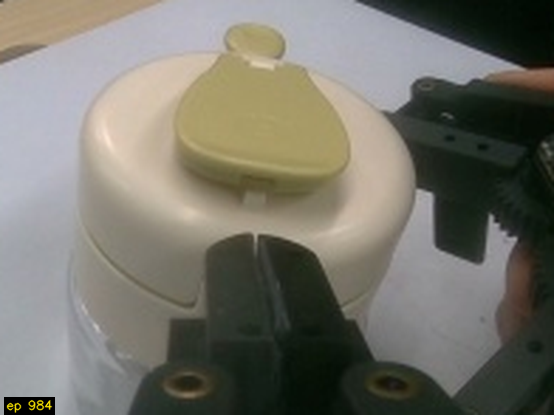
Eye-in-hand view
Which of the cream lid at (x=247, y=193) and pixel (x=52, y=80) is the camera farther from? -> Pixel (x=52, y=80)
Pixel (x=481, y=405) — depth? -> 12.8 cm
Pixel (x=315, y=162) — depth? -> 9.8 cm
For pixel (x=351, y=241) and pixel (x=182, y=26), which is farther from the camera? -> Pixel (x=182, y=26)
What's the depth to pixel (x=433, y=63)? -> 47.2 cm
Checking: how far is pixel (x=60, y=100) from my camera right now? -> 33.7 cm
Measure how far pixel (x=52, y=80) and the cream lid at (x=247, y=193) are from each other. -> 29.0 cm
